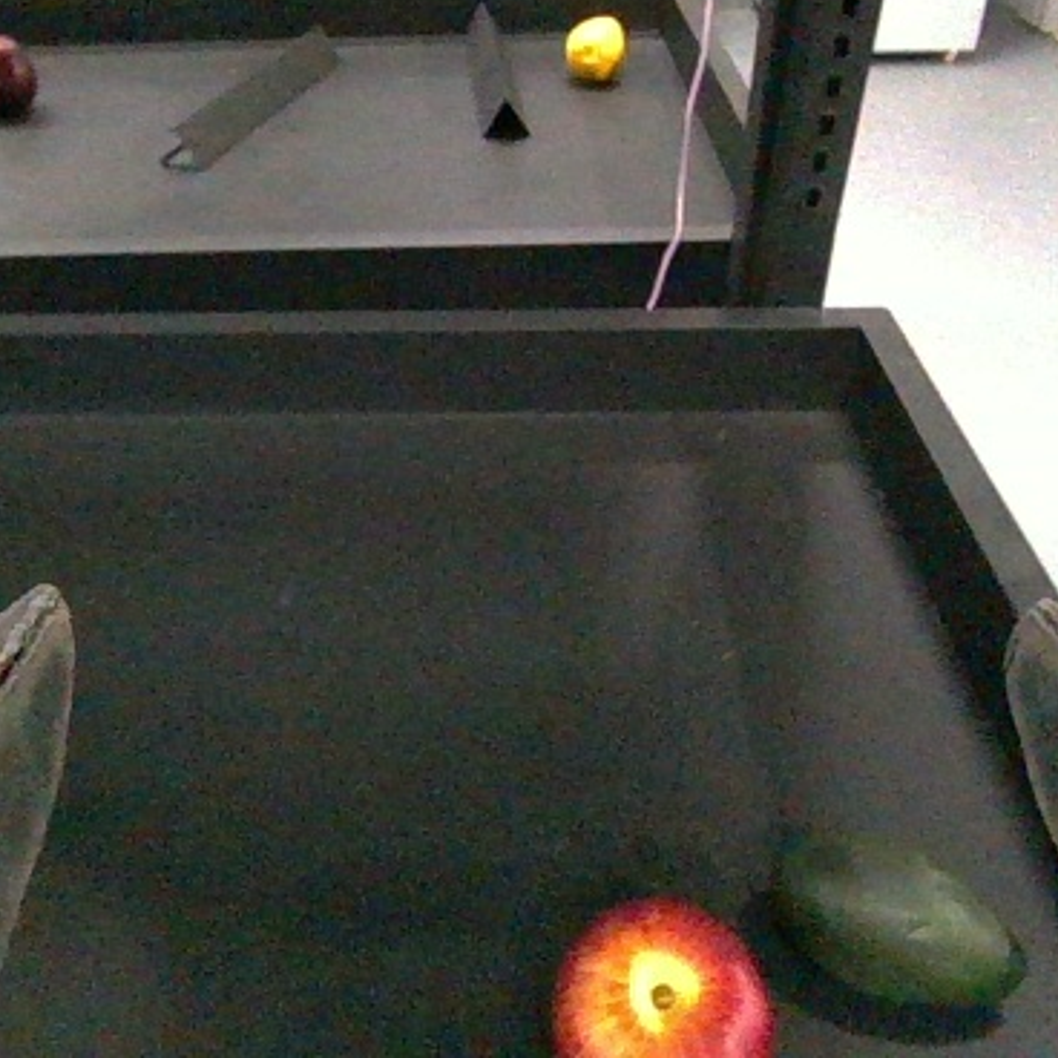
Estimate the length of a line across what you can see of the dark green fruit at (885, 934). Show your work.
Actual size ≈ 6.0 cm
Opposite edges: (847, 988), (935, 867)
Apparent size = √((935 - 847)² + (988 - 867)²) = 150 px
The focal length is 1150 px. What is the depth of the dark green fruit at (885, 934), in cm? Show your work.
Depth = focal length · actual size / apparent size = 1150 · 6.0 / 150 = 46.0 cm
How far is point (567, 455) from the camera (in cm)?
77.1
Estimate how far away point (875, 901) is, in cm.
45.3
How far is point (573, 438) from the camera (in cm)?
78.6
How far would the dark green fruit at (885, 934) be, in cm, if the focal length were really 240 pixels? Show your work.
Depth = focal length · actual size / apparent size = 240 · 6.0 / 150 = 9.6 cm
